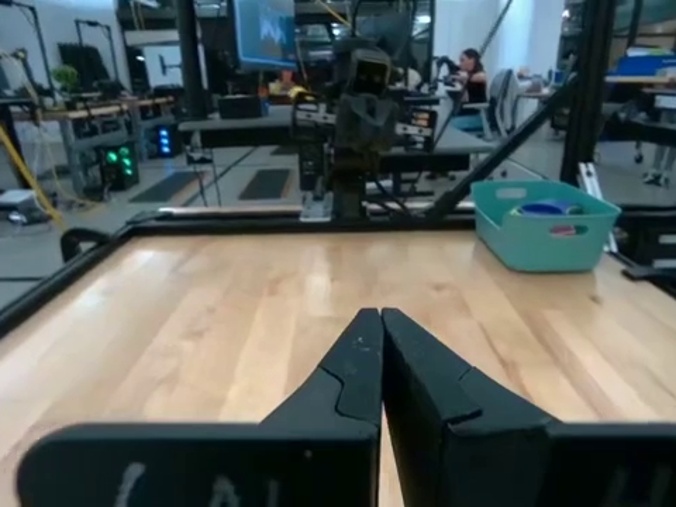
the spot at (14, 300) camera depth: 50 centimetres
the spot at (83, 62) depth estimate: 454 centimetres
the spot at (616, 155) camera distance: 473 centimetres
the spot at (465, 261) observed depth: 62 centimetres
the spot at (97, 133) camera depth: 468 centimetres
